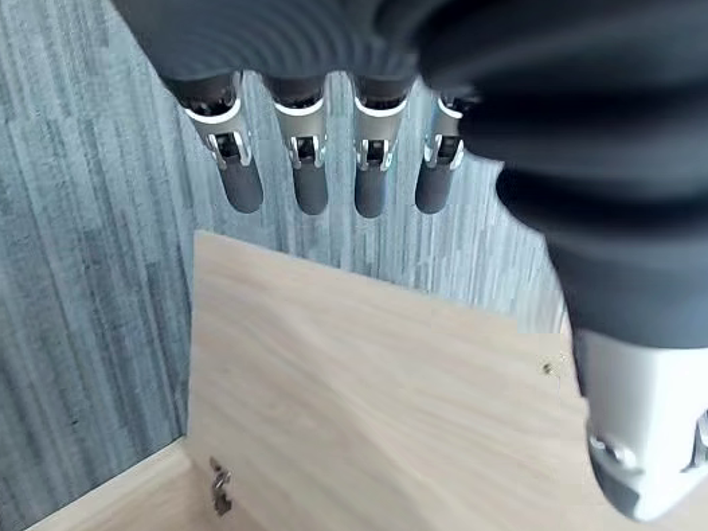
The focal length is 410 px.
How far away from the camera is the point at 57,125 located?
0.567m

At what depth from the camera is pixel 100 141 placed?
2.002ft

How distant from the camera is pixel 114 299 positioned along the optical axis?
669mm

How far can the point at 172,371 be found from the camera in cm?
77.8

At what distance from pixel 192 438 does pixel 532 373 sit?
626mm

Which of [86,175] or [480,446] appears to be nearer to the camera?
[480,446]

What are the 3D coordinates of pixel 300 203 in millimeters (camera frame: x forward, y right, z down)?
(180, -24, -27)

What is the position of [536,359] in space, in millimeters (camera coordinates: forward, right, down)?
(328, 148, 76)

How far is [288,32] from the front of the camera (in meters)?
0.062

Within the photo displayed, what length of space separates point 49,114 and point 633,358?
707 mm

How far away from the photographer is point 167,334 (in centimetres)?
75.4

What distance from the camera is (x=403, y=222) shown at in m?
1.315

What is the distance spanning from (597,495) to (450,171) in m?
0.304

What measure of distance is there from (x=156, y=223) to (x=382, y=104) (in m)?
0.669

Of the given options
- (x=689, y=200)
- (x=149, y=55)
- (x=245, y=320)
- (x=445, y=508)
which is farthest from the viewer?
(x=245, y=320)

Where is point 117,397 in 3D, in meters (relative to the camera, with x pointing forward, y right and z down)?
(0.705, -0.411, 0.229)

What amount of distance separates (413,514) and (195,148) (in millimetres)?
652

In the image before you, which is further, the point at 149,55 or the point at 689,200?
the point at 149,55

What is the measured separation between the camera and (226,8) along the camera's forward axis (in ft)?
0.190

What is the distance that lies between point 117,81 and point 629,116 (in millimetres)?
728

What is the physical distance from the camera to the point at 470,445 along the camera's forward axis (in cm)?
37.0

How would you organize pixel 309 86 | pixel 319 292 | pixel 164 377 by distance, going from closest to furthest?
pixel 309 86, pixel 319 292, pixel 164 377
